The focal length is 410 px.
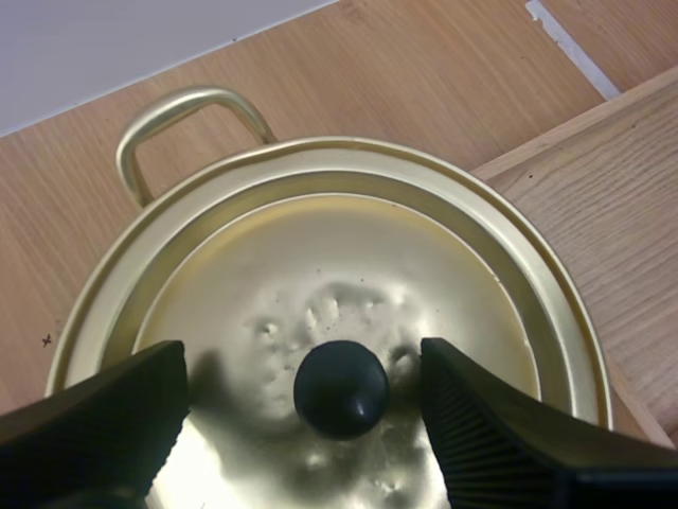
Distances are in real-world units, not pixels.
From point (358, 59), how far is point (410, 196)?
145 mm

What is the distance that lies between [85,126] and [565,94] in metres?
0.286

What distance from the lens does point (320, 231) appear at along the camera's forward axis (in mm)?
146

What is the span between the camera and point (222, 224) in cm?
14.4

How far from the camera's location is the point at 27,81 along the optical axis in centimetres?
23.5

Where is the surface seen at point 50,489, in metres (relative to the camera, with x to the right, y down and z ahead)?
(-0.048, 0.038, 0.066)

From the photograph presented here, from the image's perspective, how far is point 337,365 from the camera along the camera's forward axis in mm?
103

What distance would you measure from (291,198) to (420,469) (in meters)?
0.097

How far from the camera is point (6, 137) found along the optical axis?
22.5 centimetres

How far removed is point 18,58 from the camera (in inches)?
9.45

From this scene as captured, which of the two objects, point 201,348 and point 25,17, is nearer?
point 201,348

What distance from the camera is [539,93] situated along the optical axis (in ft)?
0.830

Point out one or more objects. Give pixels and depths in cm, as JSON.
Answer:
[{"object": "black knob", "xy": [339, 389], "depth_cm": 10.1}, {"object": "lid", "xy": [424, 244], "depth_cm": 14.6}]

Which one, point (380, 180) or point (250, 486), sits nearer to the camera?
point (250, 486)

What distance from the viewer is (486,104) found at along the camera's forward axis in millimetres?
249

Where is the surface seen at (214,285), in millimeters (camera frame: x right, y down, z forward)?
(-44, 11, 139)

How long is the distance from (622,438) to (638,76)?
0.285 m

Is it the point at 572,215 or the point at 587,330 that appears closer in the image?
the point at 587,330
